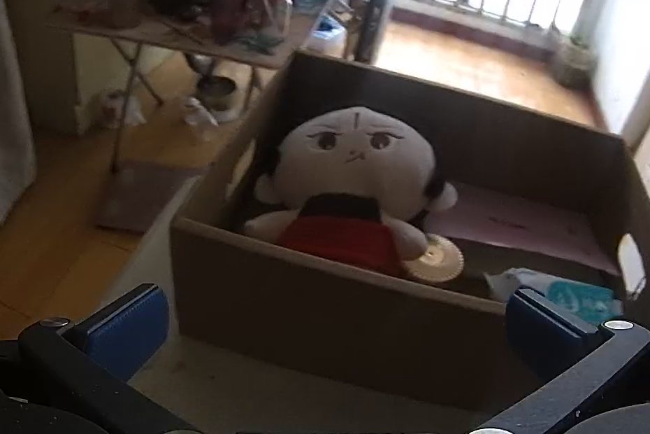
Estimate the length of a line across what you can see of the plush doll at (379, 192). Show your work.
Actual size ≈ 14.0 cm
Edge pixels: (273, 162), (438, 210)
Apparent size = √((438 - 273)² + (210 - 162)²) = 172 px
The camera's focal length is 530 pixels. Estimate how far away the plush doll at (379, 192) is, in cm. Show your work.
Depth = focal length × actual size / apparent size = 530 × 14.0 / 172 = 43.1 cm
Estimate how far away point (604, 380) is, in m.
0.073
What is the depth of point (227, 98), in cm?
155.4
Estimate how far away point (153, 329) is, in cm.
11.8
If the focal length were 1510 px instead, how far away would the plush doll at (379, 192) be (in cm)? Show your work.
Depth = focal length × actual size / apparent size = 1510 × 14.0 / 172 = 122.9 cm
